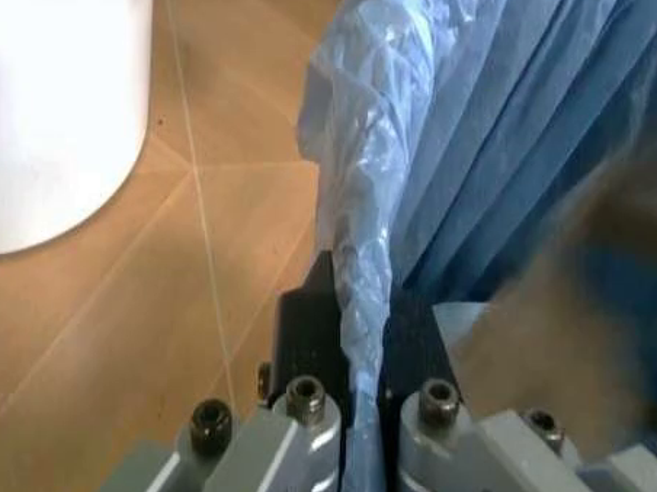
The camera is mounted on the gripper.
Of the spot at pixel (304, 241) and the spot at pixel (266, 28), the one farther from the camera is the spot at pixel (266, 28).
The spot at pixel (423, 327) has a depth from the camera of 12cm.
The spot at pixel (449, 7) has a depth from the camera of 14cm.
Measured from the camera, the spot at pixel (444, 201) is 20cm away.
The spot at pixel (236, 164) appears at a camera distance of 59cm.
